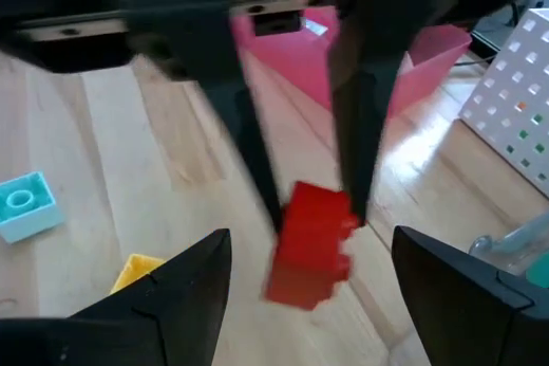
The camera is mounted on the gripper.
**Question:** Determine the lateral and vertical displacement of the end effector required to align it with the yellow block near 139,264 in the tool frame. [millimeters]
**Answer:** Left by 94 millimeters / down by 53 millimeters

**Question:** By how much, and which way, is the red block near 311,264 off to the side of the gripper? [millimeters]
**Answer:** Left by 3 millimeters

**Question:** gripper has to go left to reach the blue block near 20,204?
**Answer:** Yes

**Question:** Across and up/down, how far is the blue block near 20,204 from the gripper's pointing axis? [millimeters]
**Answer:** Left by 177 millimeters / down by 28 millimeters

